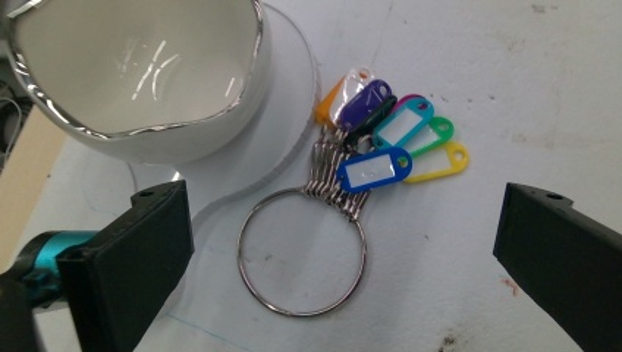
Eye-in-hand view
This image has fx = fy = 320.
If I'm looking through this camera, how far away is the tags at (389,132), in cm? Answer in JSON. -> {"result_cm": 21.0}
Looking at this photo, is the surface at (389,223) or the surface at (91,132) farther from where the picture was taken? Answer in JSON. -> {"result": "surface at (389,223)"}
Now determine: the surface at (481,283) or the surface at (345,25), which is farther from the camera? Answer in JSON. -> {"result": "surface at (345,25)"}
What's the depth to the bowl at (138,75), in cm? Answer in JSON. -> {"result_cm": 22.1}
